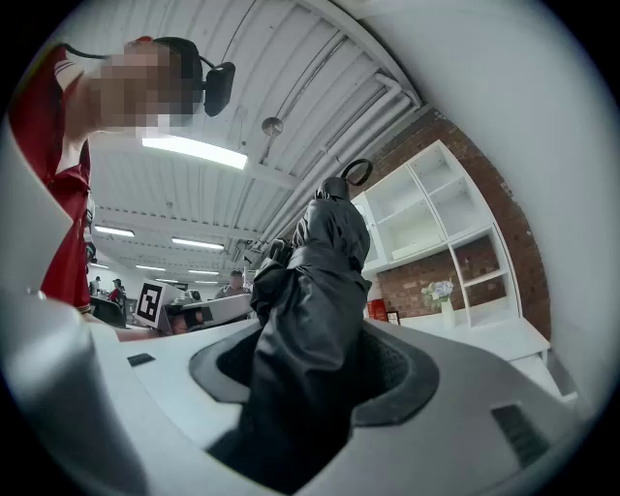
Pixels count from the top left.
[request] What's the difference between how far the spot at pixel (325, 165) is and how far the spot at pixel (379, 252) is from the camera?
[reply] 58.5 centimeters
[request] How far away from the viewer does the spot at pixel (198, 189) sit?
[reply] 203.5 centimeters
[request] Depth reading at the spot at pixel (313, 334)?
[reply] 7.6 centimeters
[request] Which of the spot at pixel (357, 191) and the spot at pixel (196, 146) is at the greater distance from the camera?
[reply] the spot at pixel (357, 191)
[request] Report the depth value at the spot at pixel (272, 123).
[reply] 105.7 centimeters
